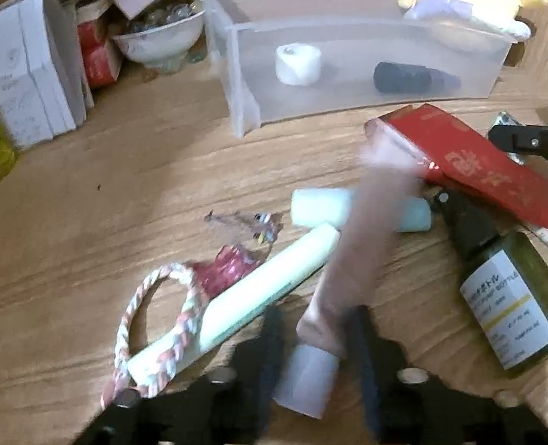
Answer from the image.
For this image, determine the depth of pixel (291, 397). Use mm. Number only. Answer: 92
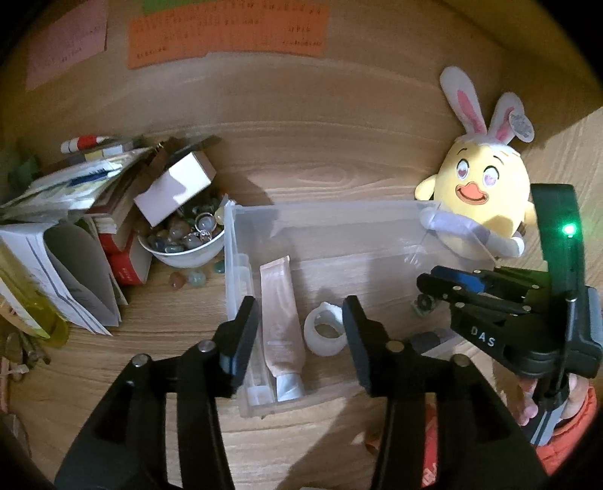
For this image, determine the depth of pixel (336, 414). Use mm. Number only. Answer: 145
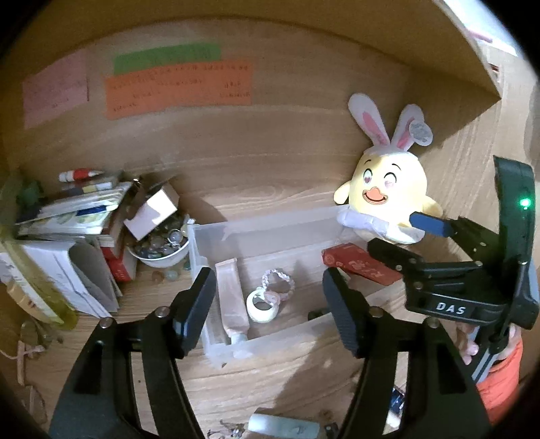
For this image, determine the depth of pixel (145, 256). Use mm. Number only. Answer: 233
